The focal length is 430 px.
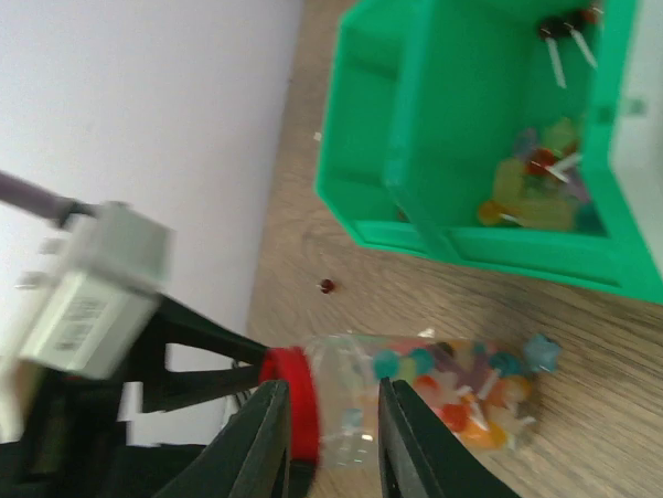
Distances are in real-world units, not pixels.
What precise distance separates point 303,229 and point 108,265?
1.551 ft

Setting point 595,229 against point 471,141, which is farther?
point 471,141

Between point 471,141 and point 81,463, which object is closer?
point 81,463

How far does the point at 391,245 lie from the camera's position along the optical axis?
0.32 meters

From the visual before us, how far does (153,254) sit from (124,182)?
2.193ft

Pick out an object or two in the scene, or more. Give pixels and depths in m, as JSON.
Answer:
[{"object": "green tray", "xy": [471, 244], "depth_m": 0.230}]

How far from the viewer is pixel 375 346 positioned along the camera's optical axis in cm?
21.4

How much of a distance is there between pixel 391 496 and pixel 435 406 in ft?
0.43

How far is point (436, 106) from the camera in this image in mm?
234

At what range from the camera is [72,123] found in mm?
673

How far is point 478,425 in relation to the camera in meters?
0.21

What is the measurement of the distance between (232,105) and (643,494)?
752 millimetres

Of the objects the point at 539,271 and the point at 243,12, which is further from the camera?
the point at 243,12

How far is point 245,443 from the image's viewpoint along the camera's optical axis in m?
0.06

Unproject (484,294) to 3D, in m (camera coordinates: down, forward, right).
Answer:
(0.029, 0.275, 0.098)

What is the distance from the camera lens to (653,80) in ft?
0.39

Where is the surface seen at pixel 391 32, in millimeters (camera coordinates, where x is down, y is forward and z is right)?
(-167, 332, 46)

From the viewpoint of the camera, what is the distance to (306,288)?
54.9 centimetres
